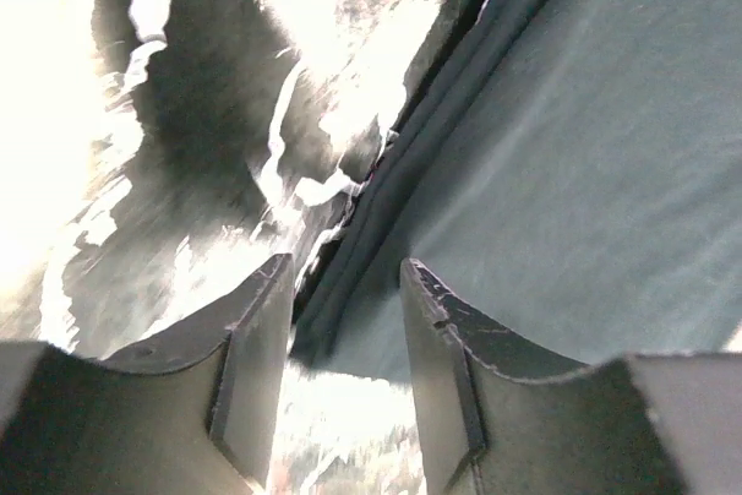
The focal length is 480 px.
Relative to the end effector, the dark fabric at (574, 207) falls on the right.
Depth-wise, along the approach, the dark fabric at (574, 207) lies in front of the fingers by 4.3 cm.
